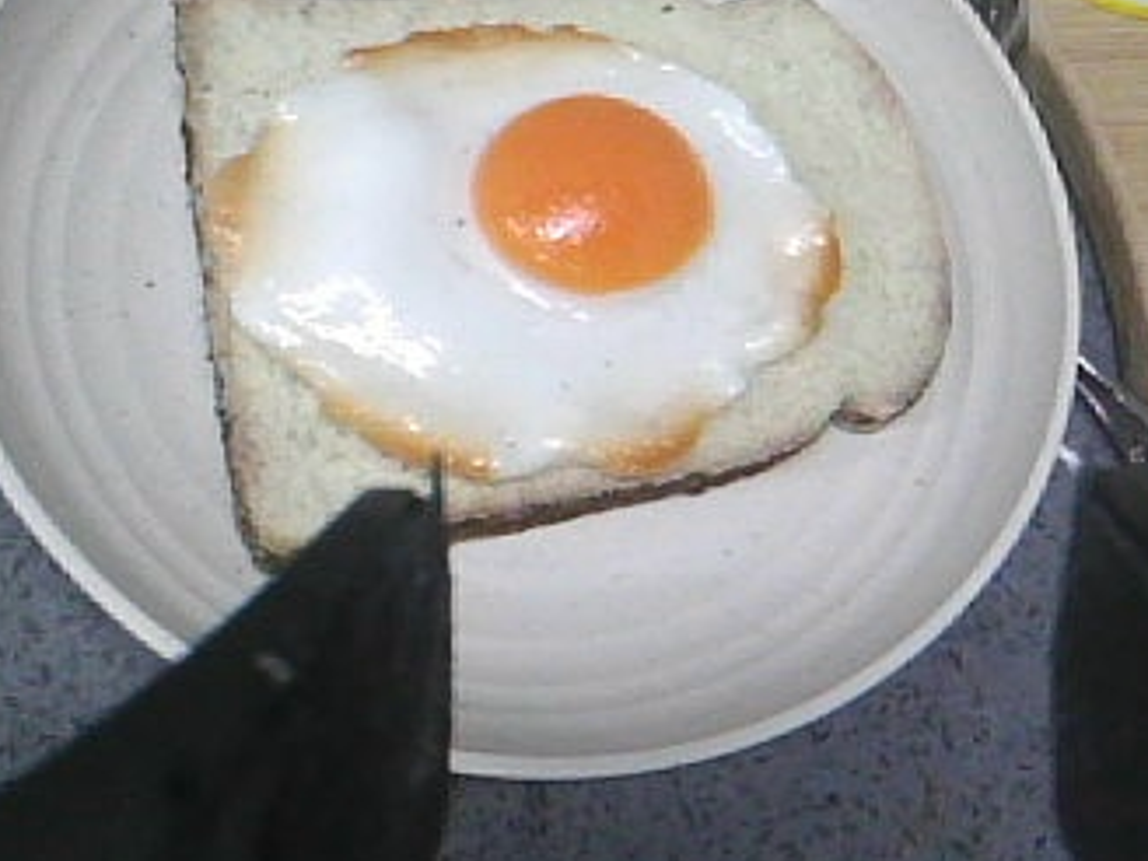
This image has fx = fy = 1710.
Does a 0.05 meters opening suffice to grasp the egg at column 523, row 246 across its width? No.
